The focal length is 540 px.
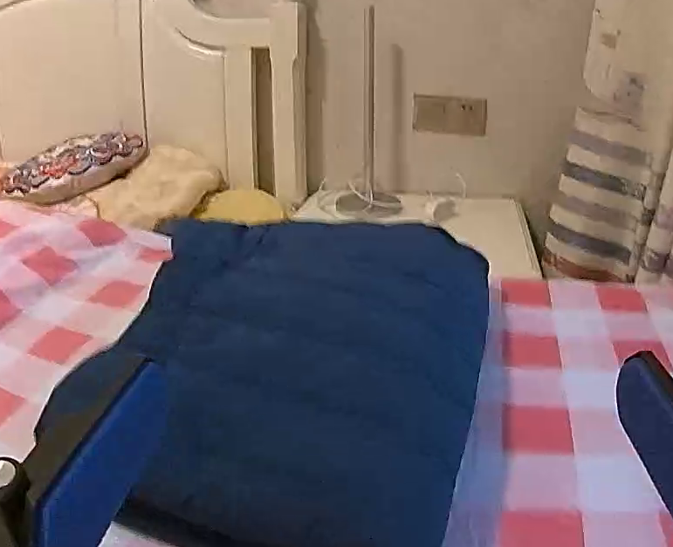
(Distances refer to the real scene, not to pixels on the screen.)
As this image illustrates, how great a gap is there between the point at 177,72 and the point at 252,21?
252 millimetres

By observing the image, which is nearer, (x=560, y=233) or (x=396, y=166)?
(x=560, y=233)

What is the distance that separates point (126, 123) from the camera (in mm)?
1387

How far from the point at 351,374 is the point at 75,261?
0.483m

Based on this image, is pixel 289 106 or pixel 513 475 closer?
pixel 513 475

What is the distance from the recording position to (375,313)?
367mm

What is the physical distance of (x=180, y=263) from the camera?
1.365 ft

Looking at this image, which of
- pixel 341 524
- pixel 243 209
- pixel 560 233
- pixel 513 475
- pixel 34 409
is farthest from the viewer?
pixel 243 209

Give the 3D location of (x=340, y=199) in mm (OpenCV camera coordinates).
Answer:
(10, -179, 1300)

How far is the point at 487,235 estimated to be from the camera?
3.615 ft

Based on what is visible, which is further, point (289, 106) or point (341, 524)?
point (289, 106)

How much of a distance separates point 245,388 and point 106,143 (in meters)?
1.086

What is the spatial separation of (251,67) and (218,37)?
11.8cm

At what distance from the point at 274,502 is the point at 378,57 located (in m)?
1.152

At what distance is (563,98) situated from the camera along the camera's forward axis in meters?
1.162

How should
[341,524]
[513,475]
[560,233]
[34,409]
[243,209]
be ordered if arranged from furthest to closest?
[243,209]
[560,233]
[34,409]
[513,475]
[341,524]

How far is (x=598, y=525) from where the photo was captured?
0.299 meters

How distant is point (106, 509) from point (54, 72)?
1.631 m

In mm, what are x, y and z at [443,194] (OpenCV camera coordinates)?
(269, -196, 1325)

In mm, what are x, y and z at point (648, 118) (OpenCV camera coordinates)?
(554, -268, 817)

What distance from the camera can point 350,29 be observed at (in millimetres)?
1197

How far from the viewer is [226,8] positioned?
1229mm

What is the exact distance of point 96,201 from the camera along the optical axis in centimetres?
108.0
